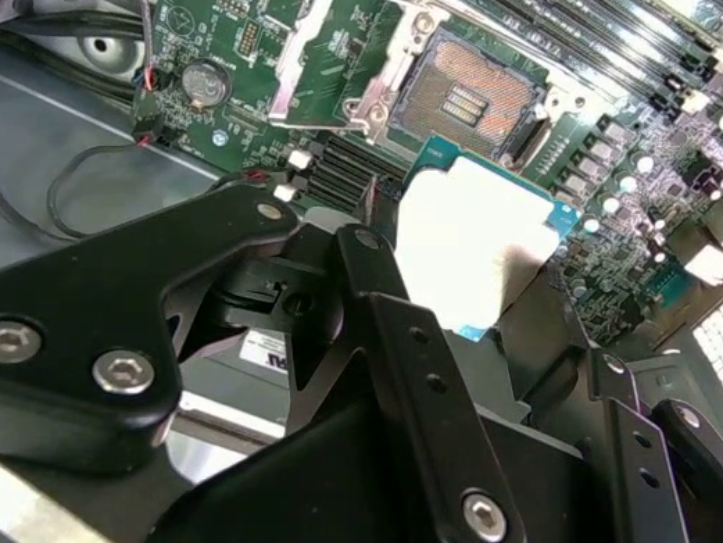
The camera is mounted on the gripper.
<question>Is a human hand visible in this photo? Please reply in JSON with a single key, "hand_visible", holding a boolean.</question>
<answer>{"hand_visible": false}</answer>
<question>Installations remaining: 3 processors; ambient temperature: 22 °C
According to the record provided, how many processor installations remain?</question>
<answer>3 processors</answer>
<question>closest to cam between the object seen at (x=299, y=42) and the coin battery seen at (x=201, y=85)?</question>
<answer>The object seen at (x=299, y=42).</answer>
<question>Measure the width of the coin battery seen at (x=201, y=85) from the image. (Unit: metres)</question>
<answer>0.022 m.</answer>
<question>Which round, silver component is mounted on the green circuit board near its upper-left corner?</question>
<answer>A coin battery is mounted on the green circuit board near its upper-left corner.</answer>
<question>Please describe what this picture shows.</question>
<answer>The picture shows a black robotic gripper near a processor with a bright metal top, in front of a green motherboard with an exposed processor socket.</answer>
